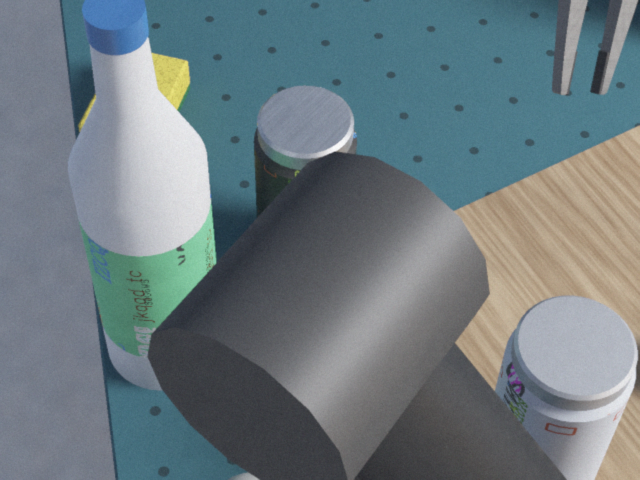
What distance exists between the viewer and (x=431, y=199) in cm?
38.7

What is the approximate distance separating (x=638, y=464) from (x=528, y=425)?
14.6cm

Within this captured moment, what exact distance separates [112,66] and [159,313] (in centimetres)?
18.6

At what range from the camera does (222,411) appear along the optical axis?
15.23 inches

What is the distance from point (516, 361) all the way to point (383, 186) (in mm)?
316

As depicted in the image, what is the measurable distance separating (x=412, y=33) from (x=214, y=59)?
0.160 meters

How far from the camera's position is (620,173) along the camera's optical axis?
0.945 m

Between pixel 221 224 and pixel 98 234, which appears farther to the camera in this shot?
pixel 221 224

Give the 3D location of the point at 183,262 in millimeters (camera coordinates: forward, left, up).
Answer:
(731, 78, -13)

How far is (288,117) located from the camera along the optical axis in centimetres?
78.8

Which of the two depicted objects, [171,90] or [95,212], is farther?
[171,90]

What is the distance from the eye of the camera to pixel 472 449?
16.38 inches

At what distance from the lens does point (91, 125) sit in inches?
26.36

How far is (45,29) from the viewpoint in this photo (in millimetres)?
1867

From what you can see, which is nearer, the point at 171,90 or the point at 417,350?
the point at 417,350

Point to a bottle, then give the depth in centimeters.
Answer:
(137,190), 67.6 centimeters

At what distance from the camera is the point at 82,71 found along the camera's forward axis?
3.279ft

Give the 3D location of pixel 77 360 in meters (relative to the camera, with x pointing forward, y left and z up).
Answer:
(1.541, 0.290, -0.144)
